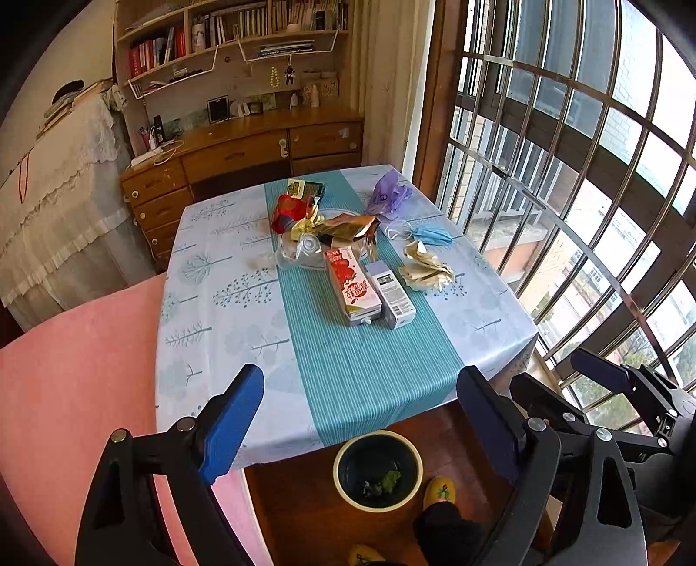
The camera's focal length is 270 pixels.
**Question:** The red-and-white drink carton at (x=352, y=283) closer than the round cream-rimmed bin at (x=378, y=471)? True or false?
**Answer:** True.

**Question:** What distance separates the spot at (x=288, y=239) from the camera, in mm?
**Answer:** ~552 mm.

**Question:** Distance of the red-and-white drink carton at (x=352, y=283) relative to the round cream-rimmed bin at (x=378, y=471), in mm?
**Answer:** ~787 mm.

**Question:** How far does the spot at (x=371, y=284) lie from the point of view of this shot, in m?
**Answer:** ~0.434 m.

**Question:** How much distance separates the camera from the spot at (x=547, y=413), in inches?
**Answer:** ~4.1 in.

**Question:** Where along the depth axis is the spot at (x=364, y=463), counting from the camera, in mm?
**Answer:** ~854 mm.

